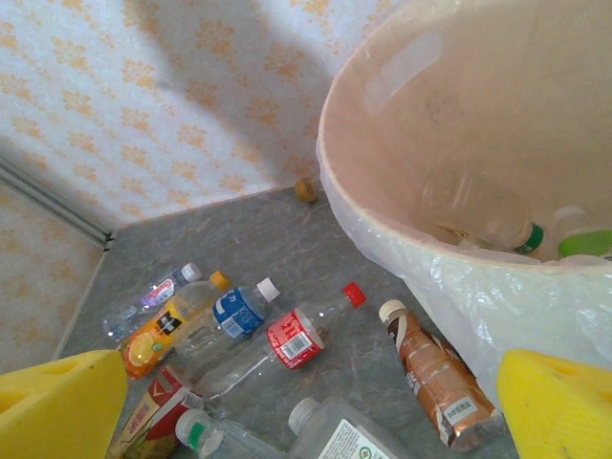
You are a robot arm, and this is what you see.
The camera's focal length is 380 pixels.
Question: At what distance from the camera does point (x=119, y=111) appear? Measure in inches. Leave out the unit.
Answer: 24.0

Question: Distance from camera to point (x=234, y=84): does it exceed 10 in?
Answer: yes

Question: Does point (x=384, y=133) sit beyond the 16 in mark from the camera?
Answer: no

Question: Point (x=384, y=133) and point (x=119, y=111): distance? Measure in inches. Leave out the unit.
Answer: 19.6

